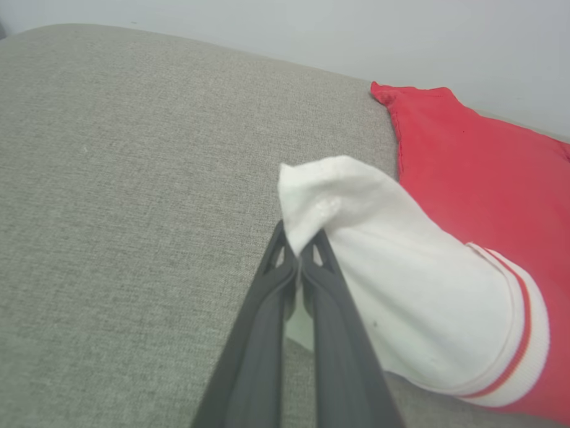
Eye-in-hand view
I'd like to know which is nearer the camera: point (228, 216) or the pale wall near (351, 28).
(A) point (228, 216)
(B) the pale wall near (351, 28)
A
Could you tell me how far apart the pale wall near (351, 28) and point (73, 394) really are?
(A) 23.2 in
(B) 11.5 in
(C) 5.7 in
A
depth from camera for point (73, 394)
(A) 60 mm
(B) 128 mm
B
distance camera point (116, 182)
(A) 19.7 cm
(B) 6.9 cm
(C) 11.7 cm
A
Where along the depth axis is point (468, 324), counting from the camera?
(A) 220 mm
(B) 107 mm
B
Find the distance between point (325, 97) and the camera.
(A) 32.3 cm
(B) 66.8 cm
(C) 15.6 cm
A
